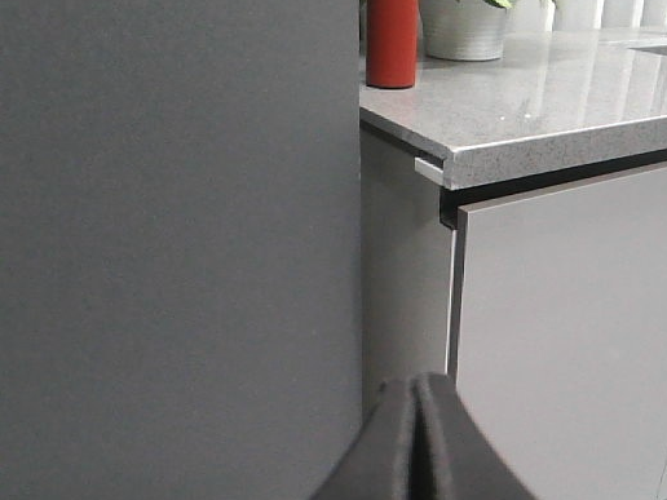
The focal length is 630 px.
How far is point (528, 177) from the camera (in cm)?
69.2
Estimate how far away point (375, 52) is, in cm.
83.6
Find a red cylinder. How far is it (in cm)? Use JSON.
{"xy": [393, 12], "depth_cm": 79.8}
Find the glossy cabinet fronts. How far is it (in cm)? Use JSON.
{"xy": [581, 336], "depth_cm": 84.9}
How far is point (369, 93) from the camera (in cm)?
81.6
